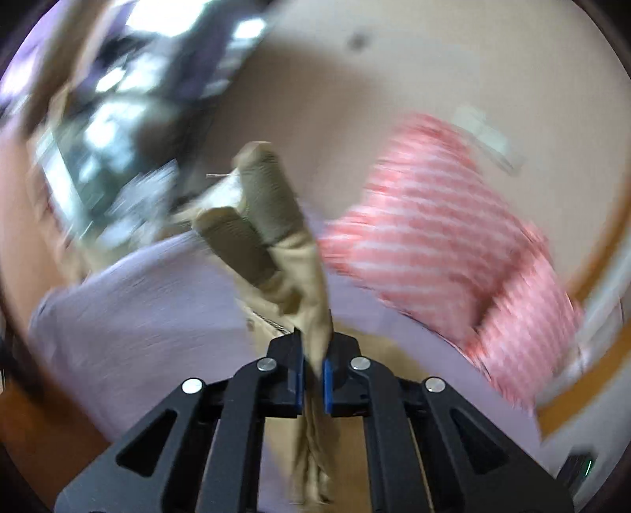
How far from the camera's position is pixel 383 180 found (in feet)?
1.692

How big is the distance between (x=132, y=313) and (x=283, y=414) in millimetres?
188

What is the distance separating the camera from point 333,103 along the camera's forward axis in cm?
54.4

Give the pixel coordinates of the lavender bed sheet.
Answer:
[150, 315]

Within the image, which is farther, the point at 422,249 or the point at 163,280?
the point at 422,249

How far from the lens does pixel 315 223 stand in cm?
57.4

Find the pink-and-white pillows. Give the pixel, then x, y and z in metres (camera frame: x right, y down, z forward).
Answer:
[445, 252], at (0.279, -0.012, 0.463)

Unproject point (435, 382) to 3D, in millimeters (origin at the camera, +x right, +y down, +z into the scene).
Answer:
(39, 41, 65)

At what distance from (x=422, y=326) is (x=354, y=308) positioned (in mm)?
200

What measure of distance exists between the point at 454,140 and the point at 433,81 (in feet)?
0.556

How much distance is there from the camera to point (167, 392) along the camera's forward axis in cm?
14.3

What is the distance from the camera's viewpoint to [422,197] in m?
0.469

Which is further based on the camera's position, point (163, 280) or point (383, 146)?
point (383, 146)

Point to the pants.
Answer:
[292,257]

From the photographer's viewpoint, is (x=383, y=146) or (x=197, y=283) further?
(x=383, y=146)

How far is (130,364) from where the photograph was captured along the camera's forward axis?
13.8 centimetres

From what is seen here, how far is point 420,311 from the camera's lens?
45.5cm

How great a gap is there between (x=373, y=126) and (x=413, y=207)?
0.250 metres

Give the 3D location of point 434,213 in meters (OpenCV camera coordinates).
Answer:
(0.253, -0.095, 0.465)

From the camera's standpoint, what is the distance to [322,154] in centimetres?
60.4
